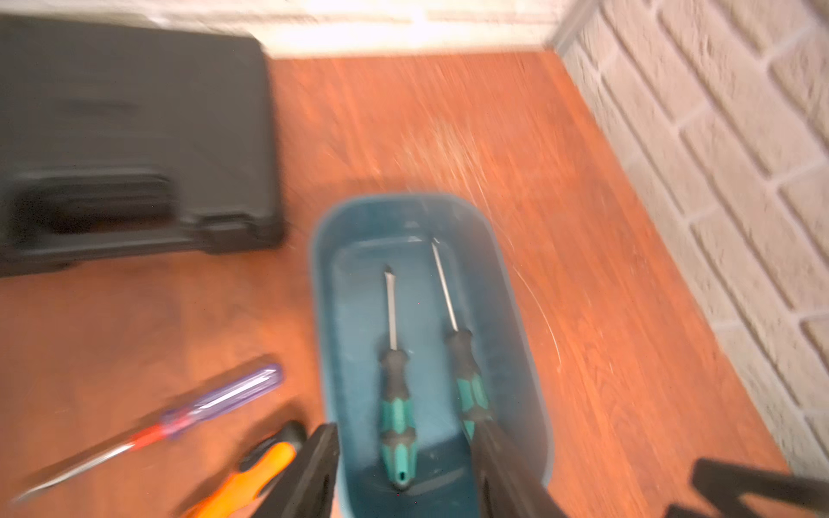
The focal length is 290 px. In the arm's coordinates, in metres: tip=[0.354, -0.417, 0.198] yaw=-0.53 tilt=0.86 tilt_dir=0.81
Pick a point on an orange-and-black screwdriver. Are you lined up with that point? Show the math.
Orange-and-black screwdriver: at (254, 475)
Going straight down, the gripper lands at: (359, 400)
Offset right in the image ≈ -0.073 m
Offset up in the image ≈ -0.045 m
Image right, in the arm's axes = (cos(yaw), sin(yaw)) = (cos(-0.53), sin(-0.53)) = (0.863, -0.506)
Image up, in the arm's axes = (-sin(yaw), cos(yaw)) = (0.506, 0.863)
Move = offset right · image right + offset up · image up = -0.073 · (0.863, -0.506) + (-0.045) · (0.506, 0.863) = (-0.086, -0.002) m
Target = tip + move = (0.354, -0.417) + (-0.086, -0.002) = (0.268, -0.419) m
Distance to move = √((-0.086)² + (-0.002)²) = 0.086 m
Lined up (within 0.02 m)? 0.086 ≥ 0.02, so no
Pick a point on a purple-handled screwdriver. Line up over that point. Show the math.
Purple-handled screwdriver: at (246, 389)
Going straight down, the gripper lands at: (359, 400)
Offset right in the image ≈ -0.091 m
Offset up in the image ≈ 0.009 m
Image right, in the arm's axes = (cos(yaw), sin(yaw)) = (cos(-0.53), sin(-0.53)) = (0.863, -0.506)
Image up, in the arm's axes = (-sin(yaw), cos(yaw)) = (0.506, 0.863)
Move = offset right · image right + offset up · image up = -0.091 · (0.863, -0.506) + 0.009 · (0.506, 0.863) = (-0.074, 0.054) m
Target = tip + move = (0.354, -0.417) + (-0.074, 0.054) = (0.280, -0.363) m
Distance to move = √((-0.074)² + 0.054²) = 0.092 m
Lined up before moving (within 0.02 m)? 0.092 ≥ 0.02, so no
